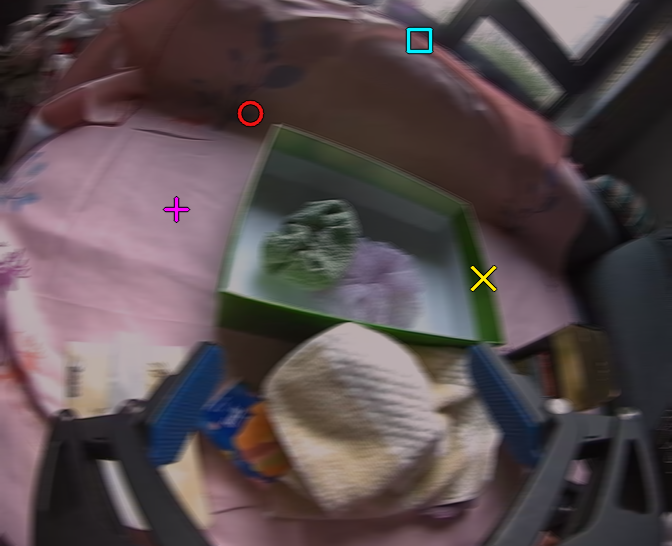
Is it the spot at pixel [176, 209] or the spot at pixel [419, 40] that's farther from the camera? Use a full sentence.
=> In terms of distance to the camera, between the spot at pixel [176, 209] and the spot at pixel [419, 40] the larger belongs to the spot at pixel [419, 40].
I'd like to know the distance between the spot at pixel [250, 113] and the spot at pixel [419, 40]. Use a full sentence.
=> The Euclidean distance from the spot at pixel [250, 113] to the spot at pixel [419, 40] measures 310 mm.
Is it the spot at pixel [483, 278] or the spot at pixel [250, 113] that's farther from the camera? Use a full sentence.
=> Given the spot at pixel [483, 278] and the spot at pixel [250, 113], the farther one from the lens is the spot at pixel [250, 113].
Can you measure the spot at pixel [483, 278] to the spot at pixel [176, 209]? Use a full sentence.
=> The 3D distance between the spot at pixel [483, 278] and the spot at pixel [176, 209] comes to 343 mm.
